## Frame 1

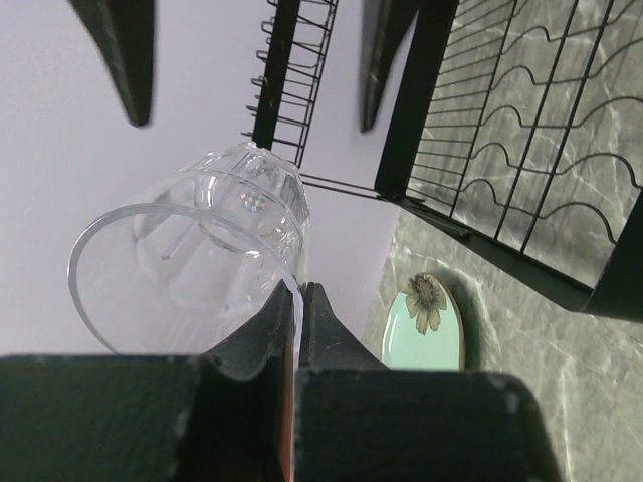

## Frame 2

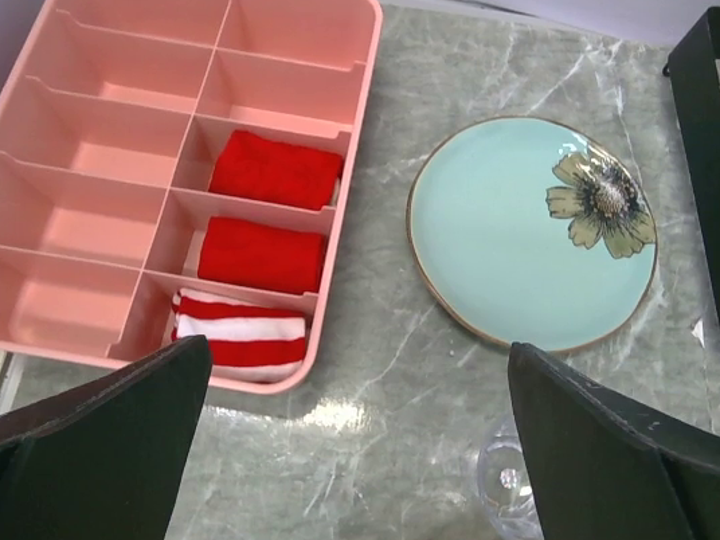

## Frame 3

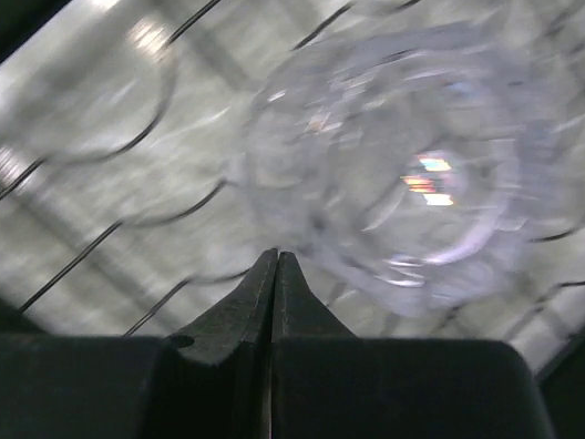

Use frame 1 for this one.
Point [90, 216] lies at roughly 59.0 cm from the camera.
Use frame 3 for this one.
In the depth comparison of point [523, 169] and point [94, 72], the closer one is point [94, 72].
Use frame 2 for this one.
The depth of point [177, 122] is 38.1 cm.
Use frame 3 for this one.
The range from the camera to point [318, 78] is 19.8 cm.
